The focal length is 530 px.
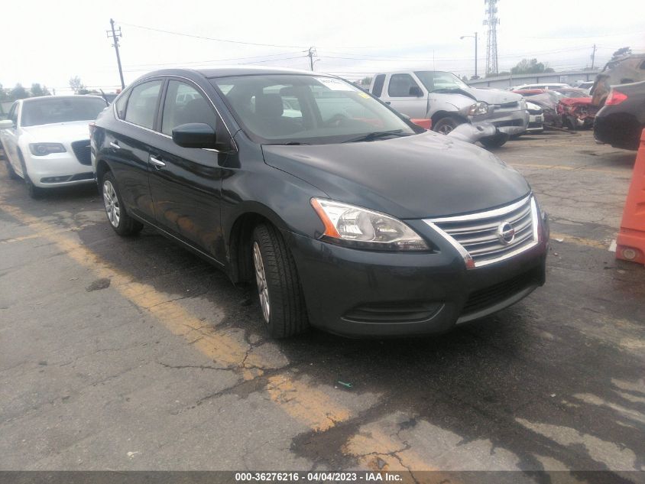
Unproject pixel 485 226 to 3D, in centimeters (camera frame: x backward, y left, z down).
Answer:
(-267, -83, -8)

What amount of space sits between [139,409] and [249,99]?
2133mm

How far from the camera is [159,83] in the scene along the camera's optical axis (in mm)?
4409

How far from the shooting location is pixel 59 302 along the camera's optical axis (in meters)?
4.03

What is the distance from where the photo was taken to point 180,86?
161 inches

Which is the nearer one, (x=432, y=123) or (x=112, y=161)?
(x=112, y=161)

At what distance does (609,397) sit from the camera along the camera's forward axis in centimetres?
254

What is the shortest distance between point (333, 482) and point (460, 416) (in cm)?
70

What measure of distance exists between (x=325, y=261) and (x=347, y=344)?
76 cm

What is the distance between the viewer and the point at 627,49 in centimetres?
2454

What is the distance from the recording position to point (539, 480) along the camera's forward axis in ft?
6.72

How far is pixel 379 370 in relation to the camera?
2869 millimetres

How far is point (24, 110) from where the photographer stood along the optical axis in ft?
28.2

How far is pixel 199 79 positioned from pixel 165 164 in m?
0.68

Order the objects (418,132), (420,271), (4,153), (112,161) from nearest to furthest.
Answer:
(420,271) → (418,132) → (112,161) → (4,153)

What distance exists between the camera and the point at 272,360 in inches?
119

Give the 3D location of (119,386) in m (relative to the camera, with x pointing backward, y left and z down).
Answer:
(-2.83, 1.09, 0.77)

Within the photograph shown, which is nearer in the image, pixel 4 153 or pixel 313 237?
pixel 313 237

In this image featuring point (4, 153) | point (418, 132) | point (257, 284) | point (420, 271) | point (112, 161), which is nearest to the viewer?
point (420, 271)

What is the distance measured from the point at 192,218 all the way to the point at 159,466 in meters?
1.88

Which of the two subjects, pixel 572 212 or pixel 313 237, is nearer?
pixel 313 237

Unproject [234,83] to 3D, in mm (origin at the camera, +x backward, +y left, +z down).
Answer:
(-3789, 634, -1137)

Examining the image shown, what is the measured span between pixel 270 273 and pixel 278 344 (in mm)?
522
